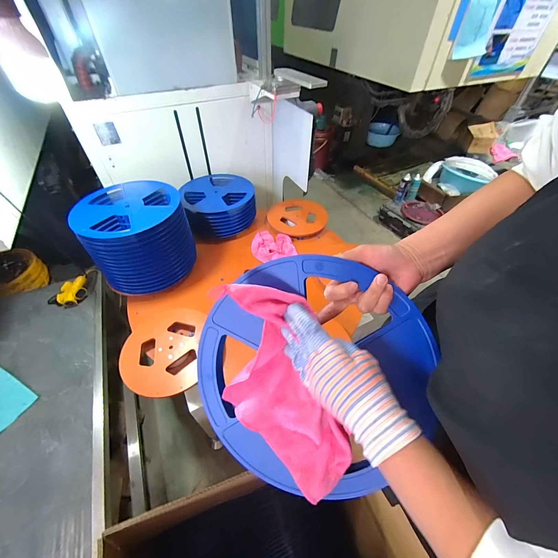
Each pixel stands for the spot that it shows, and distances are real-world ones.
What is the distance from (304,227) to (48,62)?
39.56 inches

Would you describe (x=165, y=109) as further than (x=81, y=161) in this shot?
No

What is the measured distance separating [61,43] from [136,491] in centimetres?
160.6

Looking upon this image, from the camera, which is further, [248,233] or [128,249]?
[248,233]

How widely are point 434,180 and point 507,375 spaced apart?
239.6 cm

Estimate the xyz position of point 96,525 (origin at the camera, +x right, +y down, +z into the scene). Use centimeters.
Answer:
(-37.9, 51.2, 54.8)

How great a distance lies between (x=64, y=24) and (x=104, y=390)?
4.159ft

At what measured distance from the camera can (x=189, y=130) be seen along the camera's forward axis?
1146 mm

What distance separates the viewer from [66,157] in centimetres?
135.2

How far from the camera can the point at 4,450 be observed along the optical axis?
670mm

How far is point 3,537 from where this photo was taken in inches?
22.24

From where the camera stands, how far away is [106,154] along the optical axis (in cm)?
105.7

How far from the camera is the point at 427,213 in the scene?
6.533 ft

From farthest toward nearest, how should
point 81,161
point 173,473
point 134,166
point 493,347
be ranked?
point 81,161, point 134,166, point 173,473, point 493,347

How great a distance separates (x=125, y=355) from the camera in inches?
29.29

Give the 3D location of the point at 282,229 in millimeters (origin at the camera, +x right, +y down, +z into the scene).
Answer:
(16, -217, 1169)

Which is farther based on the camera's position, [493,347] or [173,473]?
[173,473]

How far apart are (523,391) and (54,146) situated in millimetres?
1809

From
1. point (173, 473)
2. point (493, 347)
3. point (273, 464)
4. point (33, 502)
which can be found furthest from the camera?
point (173, 473)

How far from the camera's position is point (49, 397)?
766 mm

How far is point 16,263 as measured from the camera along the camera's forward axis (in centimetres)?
124.5

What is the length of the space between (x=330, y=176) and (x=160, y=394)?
102.41 inches

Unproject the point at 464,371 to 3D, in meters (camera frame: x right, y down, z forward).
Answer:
(0.152, 0.076, 0.217)
